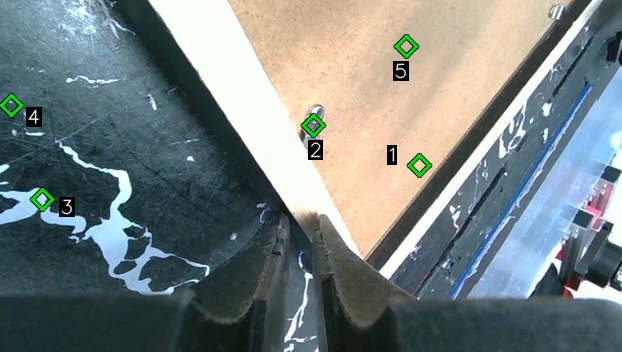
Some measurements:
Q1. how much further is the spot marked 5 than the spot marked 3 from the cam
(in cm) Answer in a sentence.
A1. Relative to the camera, the spot marked 5 is deeper than the spot marked 3 by 6.2 cm.

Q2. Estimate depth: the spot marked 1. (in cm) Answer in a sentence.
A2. The spot marked 1 sits 21.0 cm from the camera.

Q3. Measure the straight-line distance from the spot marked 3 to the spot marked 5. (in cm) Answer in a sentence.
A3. From the spot marked 3 to the spot marked 5 it is 12.9 cm.

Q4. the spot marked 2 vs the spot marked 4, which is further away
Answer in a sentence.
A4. When the spot marked 2 and the spot marked 4 are compared by camera distance, the farther is the spot marked 2.

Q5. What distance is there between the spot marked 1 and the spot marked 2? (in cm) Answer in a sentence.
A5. The 3D distance between the spot marked 1 and the spot marked 2 comes to 8.7 cm.

